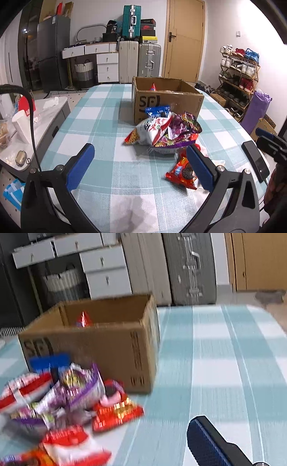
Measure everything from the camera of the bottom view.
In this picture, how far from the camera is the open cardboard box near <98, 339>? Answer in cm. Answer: 33.4 cm.
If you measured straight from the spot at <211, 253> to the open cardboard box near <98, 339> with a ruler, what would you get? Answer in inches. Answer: 68.0 in.
